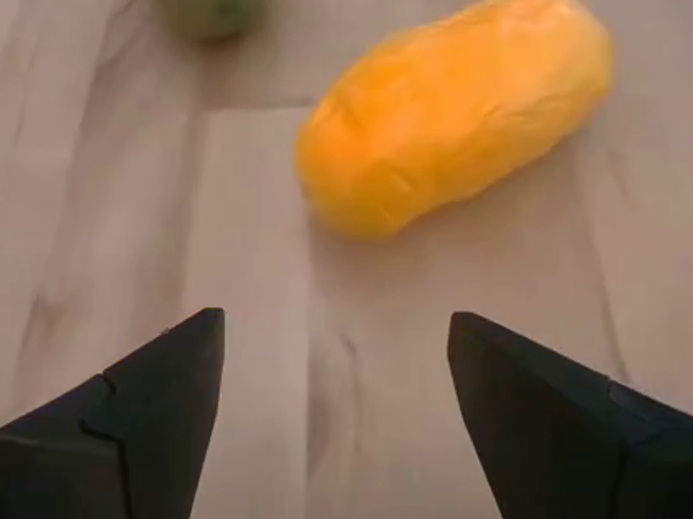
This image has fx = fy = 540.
If the end effector should aim straight at the yellow oblong fruit seen at [463, 96], what in-plane move is needed? Roughly is fine. Answer: Right by 3 cm, up by 4 cm
What is the remaining forward travel for the fingers to reach the yellow oblong fruit seen at [463, 96]? Roughly is fine. Answer: 5 cm
